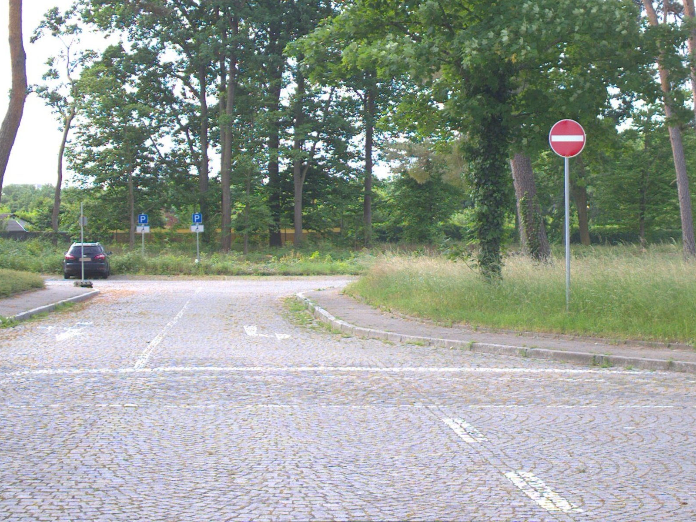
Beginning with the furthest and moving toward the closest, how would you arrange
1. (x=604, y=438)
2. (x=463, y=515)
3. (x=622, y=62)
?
(x=622, y=62), (x=604, y=438), (x=463, y=515)

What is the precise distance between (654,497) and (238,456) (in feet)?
9.81

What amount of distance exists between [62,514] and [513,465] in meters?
3.39

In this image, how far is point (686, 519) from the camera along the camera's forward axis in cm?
812

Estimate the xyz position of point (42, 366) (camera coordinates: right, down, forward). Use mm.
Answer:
(-3778, 1300, 18505)

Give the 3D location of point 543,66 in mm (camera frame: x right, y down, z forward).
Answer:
(3663, -3632, 27934)

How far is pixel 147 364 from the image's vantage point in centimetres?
1857

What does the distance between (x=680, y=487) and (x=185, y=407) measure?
5554 mm

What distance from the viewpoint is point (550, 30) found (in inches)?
964

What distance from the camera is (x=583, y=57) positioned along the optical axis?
28.1m

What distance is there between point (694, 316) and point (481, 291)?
19.8 feet

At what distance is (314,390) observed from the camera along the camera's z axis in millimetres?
15128

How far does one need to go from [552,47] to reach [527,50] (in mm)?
3042

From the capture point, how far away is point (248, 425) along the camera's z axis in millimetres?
12089

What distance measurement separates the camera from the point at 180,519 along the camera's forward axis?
8047 mm

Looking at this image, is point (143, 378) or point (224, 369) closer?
point (143, 378)

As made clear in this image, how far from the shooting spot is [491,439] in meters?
11.5

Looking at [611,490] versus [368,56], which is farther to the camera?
[368,56]

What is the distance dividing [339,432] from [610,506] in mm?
3578

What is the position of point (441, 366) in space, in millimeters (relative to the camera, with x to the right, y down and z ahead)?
(1166, 1302, 18586)

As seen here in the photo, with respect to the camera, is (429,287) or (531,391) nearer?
(531,391)

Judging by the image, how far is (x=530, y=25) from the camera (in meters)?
24.4

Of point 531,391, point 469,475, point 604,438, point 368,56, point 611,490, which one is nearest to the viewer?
point 611,490
